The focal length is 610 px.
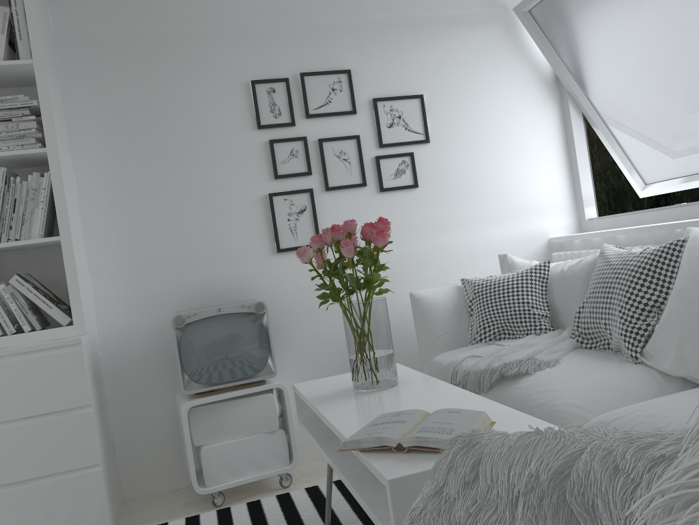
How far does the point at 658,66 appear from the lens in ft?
9.62

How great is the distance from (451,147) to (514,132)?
1.33 feet

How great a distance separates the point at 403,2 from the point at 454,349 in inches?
74.7

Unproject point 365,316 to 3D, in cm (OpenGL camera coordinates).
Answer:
(5, -19, -206)

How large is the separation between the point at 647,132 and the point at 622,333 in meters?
1.53

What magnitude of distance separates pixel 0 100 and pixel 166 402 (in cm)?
153

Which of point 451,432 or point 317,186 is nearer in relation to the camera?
point 451,432

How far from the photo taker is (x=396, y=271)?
3.26 meters

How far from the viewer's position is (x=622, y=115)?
3326mm

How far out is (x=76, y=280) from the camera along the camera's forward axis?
2571mm

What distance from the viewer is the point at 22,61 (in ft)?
8.35

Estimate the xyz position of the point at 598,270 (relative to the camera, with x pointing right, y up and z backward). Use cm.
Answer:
(104, -3, -253)

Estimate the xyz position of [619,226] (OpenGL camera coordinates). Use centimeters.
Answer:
(144, 19, -324)

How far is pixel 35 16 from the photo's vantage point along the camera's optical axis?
2562 millimetres

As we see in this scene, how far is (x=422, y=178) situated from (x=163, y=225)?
138 centimetres

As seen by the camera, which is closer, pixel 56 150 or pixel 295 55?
pixel 56 150

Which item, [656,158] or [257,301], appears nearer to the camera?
[257,301]

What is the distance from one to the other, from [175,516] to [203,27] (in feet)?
7.56

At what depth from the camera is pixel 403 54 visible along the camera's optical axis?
3.31 meters

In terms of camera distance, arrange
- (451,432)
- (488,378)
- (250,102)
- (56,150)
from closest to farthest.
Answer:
1. (451,432)
2. (488,378)
3. (56,150)
4. (250,102)

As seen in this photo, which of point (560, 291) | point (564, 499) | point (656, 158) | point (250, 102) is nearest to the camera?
point (564, 499)

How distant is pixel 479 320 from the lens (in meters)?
2.90

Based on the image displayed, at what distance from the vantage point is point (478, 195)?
11.2ft
